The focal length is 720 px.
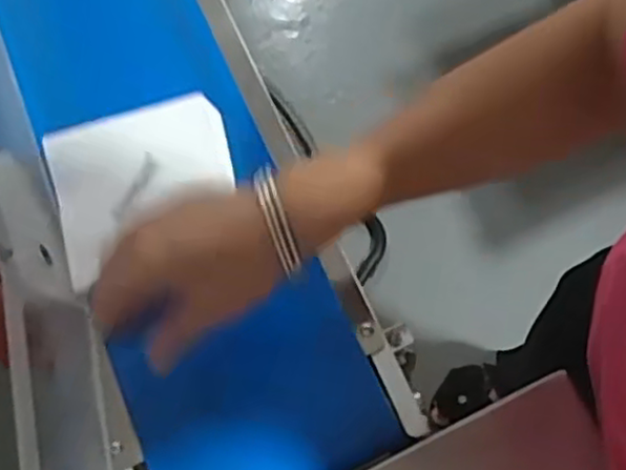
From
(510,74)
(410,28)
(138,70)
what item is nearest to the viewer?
(510,74)

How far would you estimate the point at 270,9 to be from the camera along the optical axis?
1.618m

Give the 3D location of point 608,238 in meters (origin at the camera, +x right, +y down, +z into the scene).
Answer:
(0.542, 0.005, 1.263)

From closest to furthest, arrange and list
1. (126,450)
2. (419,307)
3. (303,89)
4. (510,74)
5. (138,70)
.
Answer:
(510,74)
(126,450)
(138,70)
(419,307)
(303,89)

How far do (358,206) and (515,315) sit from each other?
39.76 inches

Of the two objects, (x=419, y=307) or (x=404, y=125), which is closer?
(x=404, y=125)

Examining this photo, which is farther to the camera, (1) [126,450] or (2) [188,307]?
(1) [126,450]

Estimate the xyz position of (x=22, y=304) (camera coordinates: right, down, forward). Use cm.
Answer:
(-16.0, 3.9, 43.1)

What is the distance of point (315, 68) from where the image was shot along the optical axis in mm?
1534

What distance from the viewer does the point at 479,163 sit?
1.325 ft

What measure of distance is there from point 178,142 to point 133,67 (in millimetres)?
117

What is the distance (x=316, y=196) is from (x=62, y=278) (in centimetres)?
19.9

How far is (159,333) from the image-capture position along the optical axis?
1.386 feet

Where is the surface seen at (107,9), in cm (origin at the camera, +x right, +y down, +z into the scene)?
(-16.9, -18.9, 63.8)

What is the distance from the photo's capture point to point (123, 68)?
0.617 metres

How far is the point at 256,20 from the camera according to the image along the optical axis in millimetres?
1586

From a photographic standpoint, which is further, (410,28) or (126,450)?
(410,28)

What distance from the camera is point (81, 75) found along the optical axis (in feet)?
2.024

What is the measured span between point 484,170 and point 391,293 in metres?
0.932

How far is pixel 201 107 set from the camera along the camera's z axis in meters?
0.542

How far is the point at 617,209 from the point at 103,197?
100.0cm

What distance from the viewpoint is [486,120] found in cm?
38.6

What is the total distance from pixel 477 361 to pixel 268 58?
74.4 cm
